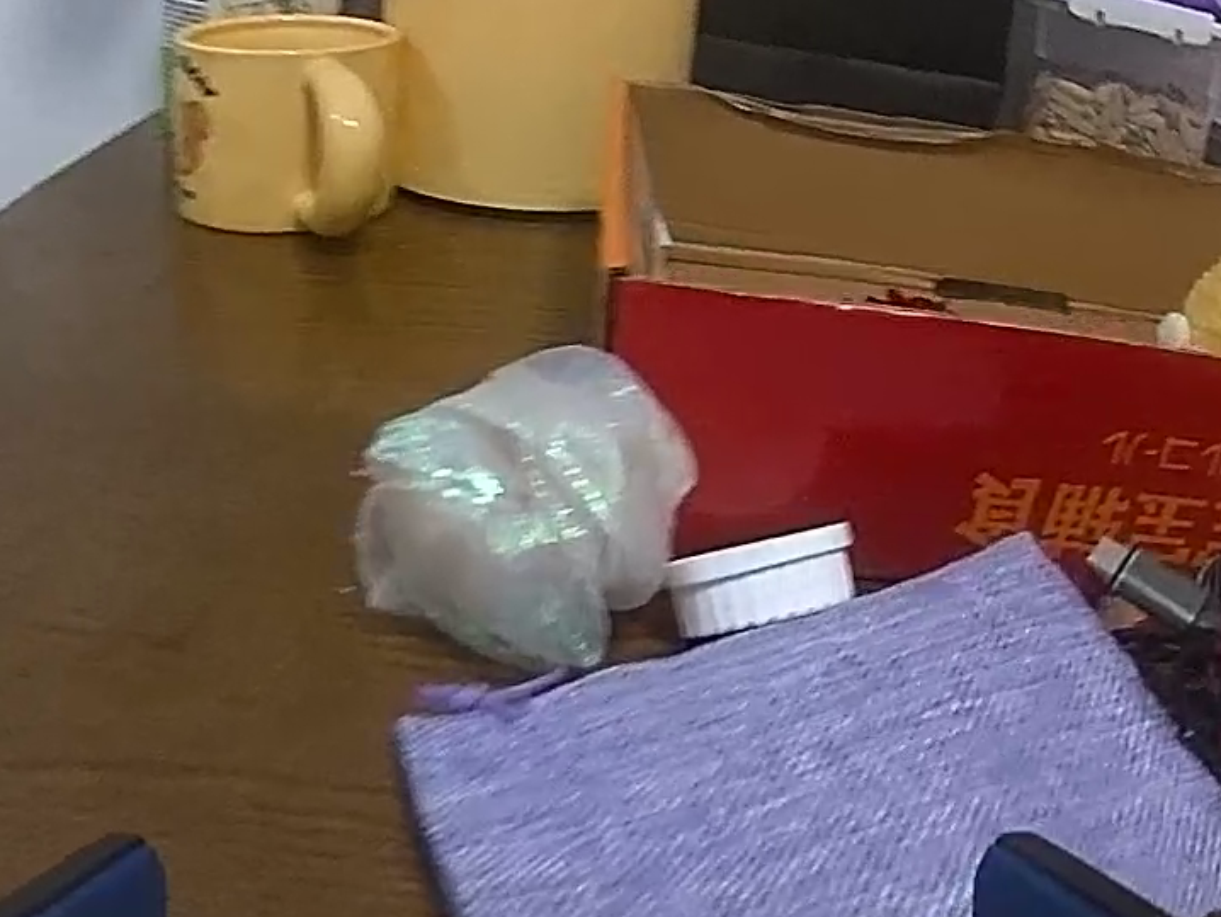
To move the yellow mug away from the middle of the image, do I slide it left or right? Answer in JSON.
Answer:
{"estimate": "left"}
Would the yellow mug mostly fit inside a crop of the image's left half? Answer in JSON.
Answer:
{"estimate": "yes"}
